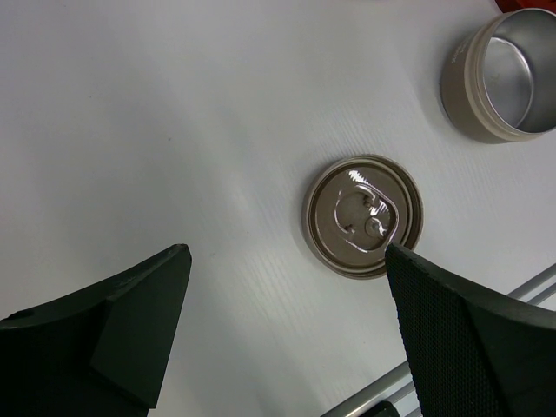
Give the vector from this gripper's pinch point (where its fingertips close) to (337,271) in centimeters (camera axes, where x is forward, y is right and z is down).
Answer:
(16.6, 5.0, 3.9)

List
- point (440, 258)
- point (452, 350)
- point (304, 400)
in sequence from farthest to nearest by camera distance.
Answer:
point (440, 258)
point (304, 400)
point (452, 350)

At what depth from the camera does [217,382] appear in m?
0.31

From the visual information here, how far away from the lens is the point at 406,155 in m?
0.33

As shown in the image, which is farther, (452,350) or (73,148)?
(73,148)

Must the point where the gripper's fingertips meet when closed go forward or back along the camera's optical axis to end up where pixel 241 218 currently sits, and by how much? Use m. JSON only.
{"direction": "forward", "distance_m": 0.154}

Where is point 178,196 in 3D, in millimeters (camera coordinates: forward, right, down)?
(291, -89, -11)

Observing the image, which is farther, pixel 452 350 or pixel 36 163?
pixel 36 163

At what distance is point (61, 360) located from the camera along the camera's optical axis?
0.220 feet

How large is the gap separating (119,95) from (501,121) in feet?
1.06

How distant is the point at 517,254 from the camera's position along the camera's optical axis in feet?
1.20

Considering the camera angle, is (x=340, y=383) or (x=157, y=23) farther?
(x=340, y=383)

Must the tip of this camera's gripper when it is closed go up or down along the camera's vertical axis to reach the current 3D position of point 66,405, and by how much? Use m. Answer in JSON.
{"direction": "down", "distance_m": 0.023}

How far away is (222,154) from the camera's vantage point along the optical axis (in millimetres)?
297

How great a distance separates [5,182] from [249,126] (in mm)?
200

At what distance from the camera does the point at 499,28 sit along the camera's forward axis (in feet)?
1.08

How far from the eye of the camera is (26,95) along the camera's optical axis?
264mm

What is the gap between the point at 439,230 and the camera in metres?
0.34

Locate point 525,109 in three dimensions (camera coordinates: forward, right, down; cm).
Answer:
(34.7, 25.1, -10.3)

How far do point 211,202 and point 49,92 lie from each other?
0.507ft

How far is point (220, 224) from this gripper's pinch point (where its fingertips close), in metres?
0.16

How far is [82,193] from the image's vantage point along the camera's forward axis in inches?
10.86

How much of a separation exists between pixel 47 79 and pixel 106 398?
0.28 meters

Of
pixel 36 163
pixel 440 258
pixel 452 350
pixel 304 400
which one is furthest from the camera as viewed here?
pixel 440 258

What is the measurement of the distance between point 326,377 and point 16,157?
1.086 ft

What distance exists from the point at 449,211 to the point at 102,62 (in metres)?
0.35

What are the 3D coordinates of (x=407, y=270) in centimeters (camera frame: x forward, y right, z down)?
(12.3, 4.5, 2.2)
